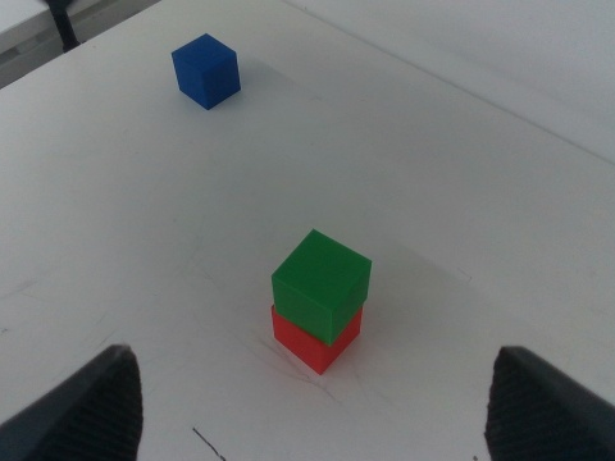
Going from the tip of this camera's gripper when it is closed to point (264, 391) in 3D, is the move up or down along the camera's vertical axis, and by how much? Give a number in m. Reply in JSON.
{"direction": "down", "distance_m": 0.094}

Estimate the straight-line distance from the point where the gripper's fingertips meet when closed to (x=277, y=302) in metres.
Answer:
0.299

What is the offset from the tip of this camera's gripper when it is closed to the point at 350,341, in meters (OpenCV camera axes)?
(0.033, 0.059, 0.355)

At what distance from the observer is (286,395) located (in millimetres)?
449

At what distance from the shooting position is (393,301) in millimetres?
499

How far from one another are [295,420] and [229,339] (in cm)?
8.6

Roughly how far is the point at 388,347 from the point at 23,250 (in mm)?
346

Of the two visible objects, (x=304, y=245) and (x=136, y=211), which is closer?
(x=304, y=245)

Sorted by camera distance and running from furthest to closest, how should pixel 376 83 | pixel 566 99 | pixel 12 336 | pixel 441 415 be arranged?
pixel 376 83, pixel 566 99, pixel 12 336, pixel 441 415

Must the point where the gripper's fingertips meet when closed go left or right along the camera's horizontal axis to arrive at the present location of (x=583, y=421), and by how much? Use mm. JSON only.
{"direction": "right", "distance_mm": 38}

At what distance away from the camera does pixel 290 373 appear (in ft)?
1.509

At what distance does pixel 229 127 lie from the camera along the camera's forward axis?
0.623 meters

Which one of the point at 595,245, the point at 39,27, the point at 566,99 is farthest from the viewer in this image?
the point at 39,27

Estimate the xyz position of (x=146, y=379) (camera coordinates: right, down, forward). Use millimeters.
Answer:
(-128, 119, 458)

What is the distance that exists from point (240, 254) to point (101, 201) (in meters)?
0.156

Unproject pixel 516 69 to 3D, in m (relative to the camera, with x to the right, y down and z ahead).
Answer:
(0.216, -0.166, 0.609)

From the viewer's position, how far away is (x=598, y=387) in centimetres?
45.5

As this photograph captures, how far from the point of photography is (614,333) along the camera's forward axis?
1.582 ft

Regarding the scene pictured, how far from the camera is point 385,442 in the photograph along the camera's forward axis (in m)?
0.429

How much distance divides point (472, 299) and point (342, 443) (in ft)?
0.550

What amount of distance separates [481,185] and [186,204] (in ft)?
0.946

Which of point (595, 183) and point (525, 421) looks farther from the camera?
point (595, 183)

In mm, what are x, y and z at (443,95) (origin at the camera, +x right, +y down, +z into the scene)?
(150, -149, 645)

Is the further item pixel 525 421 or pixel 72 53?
pixel 72 53

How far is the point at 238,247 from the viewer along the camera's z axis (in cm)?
53.2

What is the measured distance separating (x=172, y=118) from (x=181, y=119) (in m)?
0.011

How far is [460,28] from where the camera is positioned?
626mm
